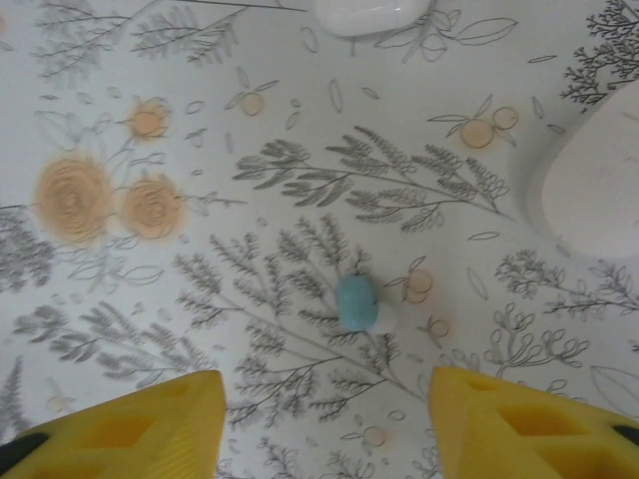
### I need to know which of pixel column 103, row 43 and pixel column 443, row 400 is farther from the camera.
pixel column 103, row 43

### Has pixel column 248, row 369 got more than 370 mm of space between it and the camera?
No.

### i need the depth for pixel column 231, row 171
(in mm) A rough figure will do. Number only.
165

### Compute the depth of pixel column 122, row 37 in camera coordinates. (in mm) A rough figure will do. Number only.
169

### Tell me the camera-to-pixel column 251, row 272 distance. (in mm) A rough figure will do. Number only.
168

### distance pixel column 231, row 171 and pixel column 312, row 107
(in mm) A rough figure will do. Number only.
43

